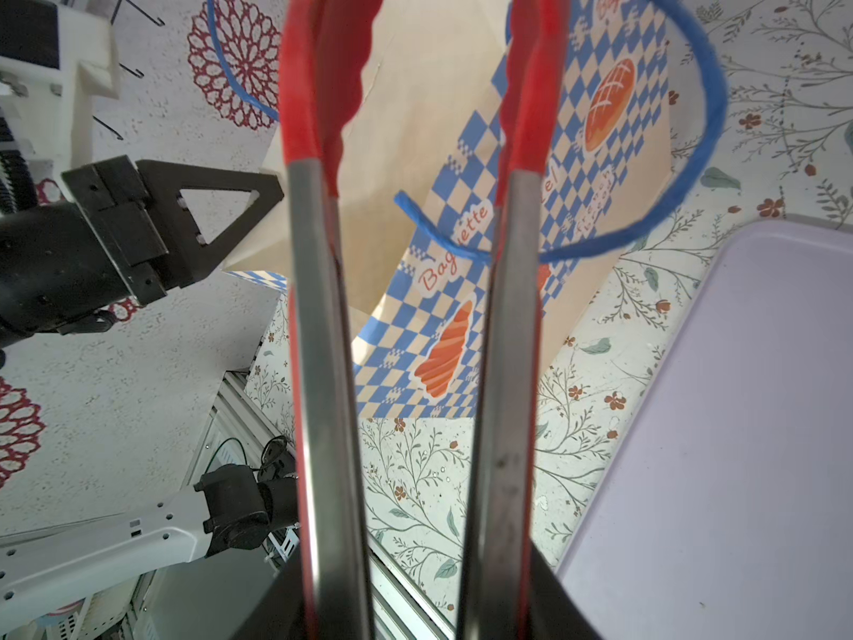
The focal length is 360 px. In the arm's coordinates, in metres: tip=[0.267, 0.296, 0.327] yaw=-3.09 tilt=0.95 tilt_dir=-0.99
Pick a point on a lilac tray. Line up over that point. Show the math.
Lilac tray: at (756, 527)
Spot straight below the gripper: (604, 456)
Error right in the image ≈ 0.097 m
Error up in the image ≈ -0.045 m
Image right, in the arm's axes = (cos(yaw), sin(yaw)) = (cos(-3.09), sin(-3.09)) = (-0.999, -0.052)
Image up, in the arm's axes = (-sin(yaw), cos(yaw)) = (0.052, -0.999)
Move = error right × image right + error up × image up = 0.097 × (-0.999, -0.052) + (-0.045) × (0.052, -0.999) = (-0.099, 0.040) m
New position = tip + move = (0.267, 0.296) + (-0.099, 0.040) = (0.168, 0.336) m
Distance to move = √((-0.099)² + 0.040²) = 0.107 m
Lined up before the move (within 0.02 m)? 0.107 ≥ 0.02, so no
